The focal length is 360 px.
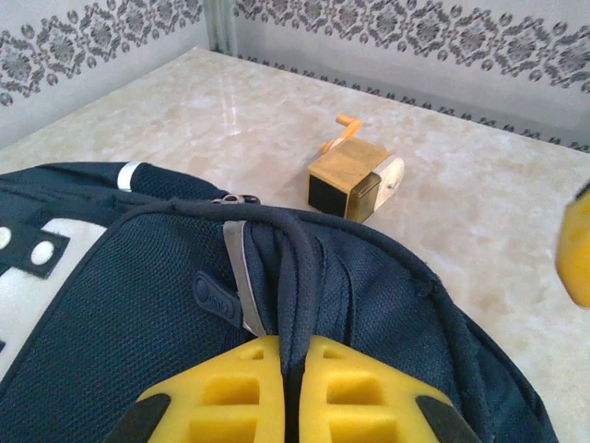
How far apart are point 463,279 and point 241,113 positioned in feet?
1.10

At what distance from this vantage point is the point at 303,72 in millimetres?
636

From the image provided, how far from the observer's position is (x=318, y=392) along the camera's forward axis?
6.5 centimetres

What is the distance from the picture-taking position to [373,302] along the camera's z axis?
10.3cm

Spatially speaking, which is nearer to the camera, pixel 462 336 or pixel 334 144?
pixel 462 336

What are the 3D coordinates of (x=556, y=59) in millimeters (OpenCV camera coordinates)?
(329, -203, 441)

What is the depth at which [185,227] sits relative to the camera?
0.438 feet

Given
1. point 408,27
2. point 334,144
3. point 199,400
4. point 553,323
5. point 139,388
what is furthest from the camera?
point 408,27

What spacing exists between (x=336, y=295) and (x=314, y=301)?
0.02 meters

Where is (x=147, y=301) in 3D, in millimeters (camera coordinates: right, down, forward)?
(-52, 28, 133)

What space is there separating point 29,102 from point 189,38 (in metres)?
0.29

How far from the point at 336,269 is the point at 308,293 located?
0.03m

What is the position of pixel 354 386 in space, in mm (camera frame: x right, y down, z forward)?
(13, 32, 72)

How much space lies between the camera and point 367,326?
3.89 inches

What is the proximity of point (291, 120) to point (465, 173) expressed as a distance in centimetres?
21.6

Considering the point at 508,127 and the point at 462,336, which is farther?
the point at 508,127

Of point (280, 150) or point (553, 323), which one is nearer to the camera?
point (553, 323)

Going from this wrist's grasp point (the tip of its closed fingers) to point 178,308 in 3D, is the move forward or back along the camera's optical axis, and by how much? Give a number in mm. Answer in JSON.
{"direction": "forward", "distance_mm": 33}

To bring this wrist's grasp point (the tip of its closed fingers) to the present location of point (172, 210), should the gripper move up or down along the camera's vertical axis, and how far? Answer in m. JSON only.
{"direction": "up", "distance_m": 0.039}

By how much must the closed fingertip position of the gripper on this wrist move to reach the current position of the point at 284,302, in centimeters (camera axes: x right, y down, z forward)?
(-0.2, -1.6, -0.9)

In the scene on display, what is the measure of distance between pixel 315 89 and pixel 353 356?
1.639 ft

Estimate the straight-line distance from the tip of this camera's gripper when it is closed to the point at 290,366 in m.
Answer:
0.02

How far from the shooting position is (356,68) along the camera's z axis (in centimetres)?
58.2

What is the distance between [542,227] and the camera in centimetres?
34.0

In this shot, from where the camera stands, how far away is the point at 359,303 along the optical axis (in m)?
0.10

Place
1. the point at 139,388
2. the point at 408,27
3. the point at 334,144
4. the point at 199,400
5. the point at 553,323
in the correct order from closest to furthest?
the point at 199,400 < the point at 139,388 < the point at 553,323 < the point at 334,144 < the point at 408,27

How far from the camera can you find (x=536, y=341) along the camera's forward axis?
26.2 centimetres
